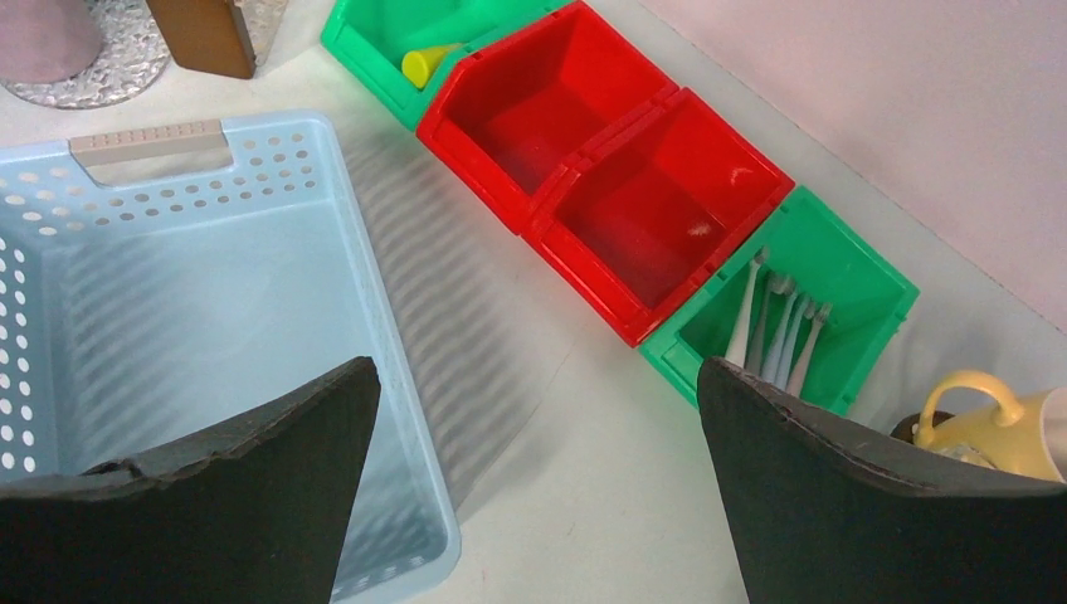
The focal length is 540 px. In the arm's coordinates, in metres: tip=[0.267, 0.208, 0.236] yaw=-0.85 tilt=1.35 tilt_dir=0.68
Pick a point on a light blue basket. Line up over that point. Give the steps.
Light blue basket: at (194, 290)
Going straight down, the gripper lands at: (478, 485)
Offset right in the image ≈ -0.199 m
Offset up in the image ≈ 0.120 m
Image right, in the arm's axes = (cos(yaw), sin(yaw)) = (cos(-0.85), sin(-0.85)) = (0.660, -0.751)
Image up, in the arm's axes = (-sin(yaw), cos(yaw)) = (0.751, 0.660)
Move = offset right × image right + offset up × image up = -0.199 × (0.660, -0.751) + 0.120 × (0.751, 0.660) = (-0.041, 0.229) m
Target = tip + move = (0.267, 0.208) + (-0.041, 0.229) = (0.226, 0.437) m
Distance to move = √((-0.041)² + 0.229²) = 0.233 m
Lined up before moving (within 0.02 m)? 0.233 ≥ 0.02, so no
